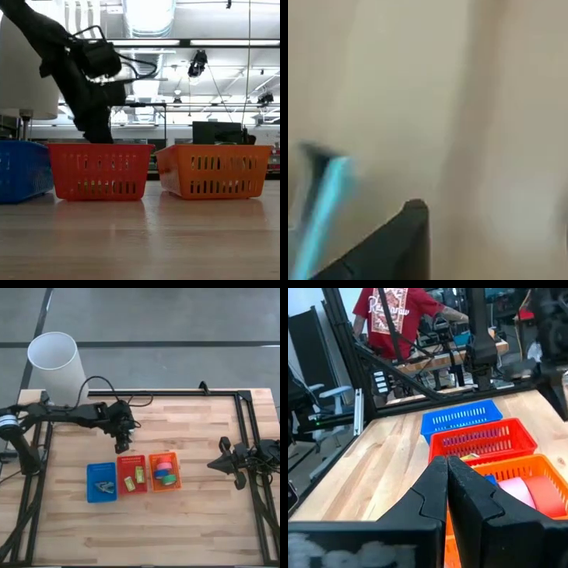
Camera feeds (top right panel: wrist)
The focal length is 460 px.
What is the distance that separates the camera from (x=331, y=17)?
23.5cm

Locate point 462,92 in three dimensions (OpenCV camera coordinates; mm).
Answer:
(17, -23, 221)

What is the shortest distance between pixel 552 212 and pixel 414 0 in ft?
0.409

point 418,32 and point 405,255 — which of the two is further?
point 418,32

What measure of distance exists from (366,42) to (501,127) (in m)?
0.079

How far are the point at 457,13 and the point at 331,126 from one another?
8.4cm

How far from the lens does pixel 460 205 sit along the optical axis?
0.682ft

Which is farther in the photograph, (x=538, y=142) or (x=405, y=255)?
(x=538, y=142)

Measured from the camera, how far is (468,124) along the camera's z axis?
21.7cm

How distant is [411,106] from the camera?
8.65 inches

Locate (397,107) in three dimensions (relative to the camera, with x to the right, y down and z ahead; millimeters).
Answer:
(-14, -15, 220)

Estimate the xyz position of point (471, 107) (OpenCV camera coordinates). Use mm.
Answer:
(21, -15, 219)

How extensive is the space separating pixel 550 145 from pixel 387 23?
100mm

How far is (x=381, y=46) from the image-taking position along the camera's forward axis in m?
0.229

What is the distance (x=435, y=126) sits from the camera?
8.55 inches

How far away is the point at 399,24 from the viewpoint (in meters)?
0.232

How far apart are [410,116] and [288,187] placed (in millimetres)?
63

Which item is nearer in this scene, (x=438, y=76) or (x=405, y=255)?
(x=405, y=255)

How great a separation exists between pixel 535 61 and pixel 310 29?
11.3 cm

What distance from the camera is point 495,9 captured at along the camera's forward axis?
0.233 m

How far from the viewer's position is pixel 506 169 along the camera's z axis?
21.2 centimetres
